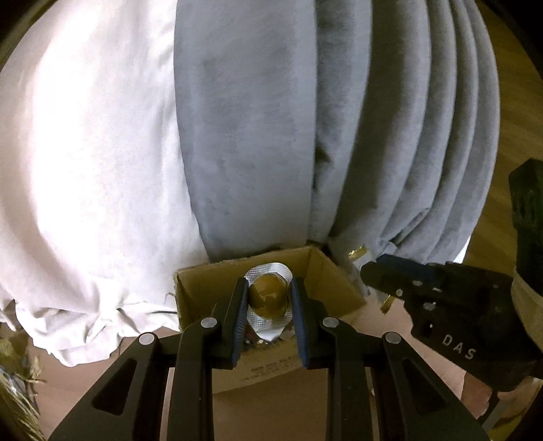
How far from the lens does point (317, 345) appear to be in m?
0.071

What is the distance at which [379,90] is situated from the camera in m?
0.209

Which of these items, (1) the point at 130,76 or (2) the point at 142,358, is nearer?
(2) the point at 142,358

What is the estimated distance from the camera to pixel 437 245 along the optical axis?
1.400ft

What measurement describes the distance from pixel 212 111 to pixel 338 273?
28.1 cm

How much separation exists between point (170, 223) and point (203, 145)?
0.340ft

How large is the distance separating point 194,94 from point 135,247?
18.9cm

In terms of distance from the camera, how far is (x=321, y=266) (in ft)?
1.111

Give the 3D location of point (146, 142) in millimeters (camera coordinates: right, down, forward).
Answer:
(-120, -86, 165)

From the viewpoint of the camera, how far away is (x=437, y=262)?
44.5 cm

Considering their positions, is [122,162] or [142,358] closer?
[142,358]

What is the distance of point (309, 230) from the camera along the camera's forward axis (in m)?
0.321

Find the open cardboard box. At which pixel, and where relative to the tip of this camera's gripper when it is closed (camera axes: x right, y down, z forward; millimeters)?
[326,271], offset (94, 34, 197)

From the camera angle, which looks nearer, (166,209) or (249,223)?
(166,209)

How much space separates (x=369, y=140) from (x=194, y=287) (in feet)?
1.109

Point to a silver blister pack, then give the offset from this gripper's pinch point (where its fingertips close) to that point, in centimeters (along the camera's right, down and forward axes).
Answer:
(268, 300), offset (0.0, 0.4, -2.0)

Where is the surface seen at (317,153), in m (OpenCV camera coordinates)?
(0.061, -0.096, 0.245)

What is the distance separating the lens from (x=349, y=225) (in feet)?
1.032

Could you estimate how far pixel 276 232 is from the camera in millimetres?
299
